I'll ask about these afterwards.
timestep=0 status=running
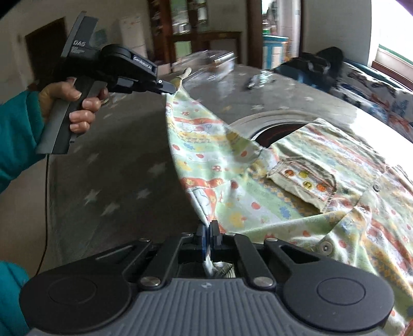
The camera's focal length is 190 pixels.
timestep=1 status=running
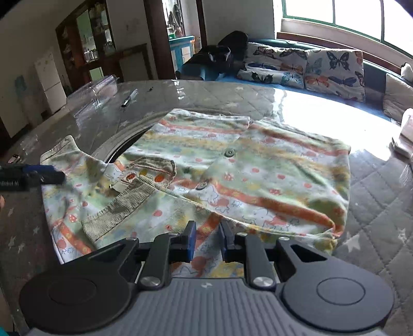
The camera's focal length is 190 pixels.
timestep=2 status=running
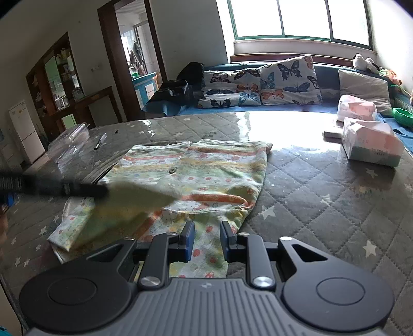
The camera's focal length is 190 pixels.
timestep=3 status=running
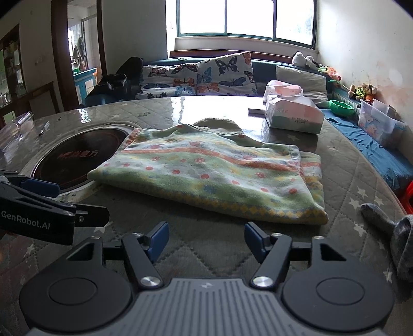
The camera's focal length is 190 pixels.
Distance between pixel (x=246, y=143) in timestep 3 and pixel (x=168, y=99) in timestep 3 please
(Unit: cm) 37.7 centimeters
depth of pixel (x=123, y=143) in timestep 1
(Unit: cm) 32.0 centimeters
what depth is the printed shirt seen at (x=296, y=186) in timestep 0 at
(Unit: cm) 20.3 centimeters
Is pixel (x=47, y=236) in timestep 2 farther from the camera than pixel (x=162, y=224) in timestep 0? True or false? true
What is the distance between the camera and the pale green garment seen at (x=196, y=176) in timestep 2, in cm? 32.6 centimeters
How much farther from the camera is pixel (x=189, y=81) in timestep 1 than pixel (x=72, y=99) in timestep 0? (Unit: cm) 37.5 centimeters
